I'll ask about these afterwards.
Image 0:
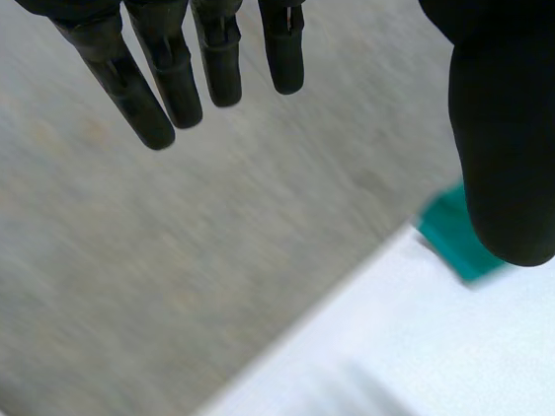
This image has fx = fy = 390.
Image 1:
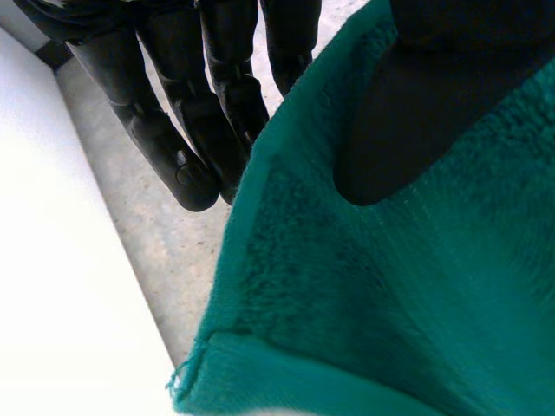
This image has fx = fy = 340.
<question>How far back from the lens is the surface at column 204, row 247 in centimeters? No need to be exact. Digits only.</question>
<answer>65</answer>
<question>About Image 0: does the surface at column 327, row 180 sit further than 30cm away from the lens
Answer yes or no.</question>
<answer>yes</answer>
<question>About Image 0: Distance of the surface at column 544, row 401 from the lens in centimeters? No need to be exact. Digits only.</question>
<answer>30</answer>
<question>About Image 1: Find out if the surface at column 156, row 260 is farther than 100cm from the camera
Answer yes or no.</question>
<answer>no</answer>
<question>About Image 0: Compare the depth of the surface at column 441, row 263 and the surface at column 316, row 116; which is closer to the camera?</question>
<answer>surface at column 441, row 263</answer>
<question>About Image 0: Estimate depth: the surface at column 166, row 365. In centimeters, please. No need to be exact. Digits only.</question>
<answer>56</answer>
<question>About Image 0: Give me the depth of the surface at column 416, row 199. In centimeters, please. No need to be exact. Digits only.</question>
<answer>65</answer>
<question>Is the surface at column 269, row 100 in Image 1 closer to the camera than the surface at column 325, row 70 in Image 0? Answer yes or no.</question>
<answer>no</answer>
